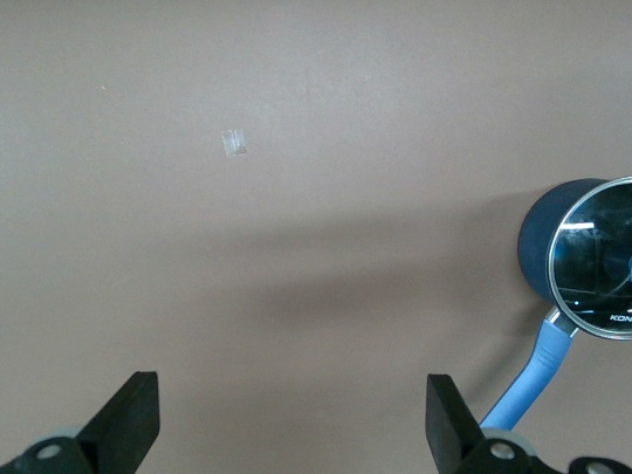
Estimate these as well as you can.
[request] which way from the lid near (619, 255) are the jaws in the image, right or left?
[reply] Left
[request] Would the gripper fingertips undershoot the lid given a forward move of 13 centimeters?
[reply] Yes
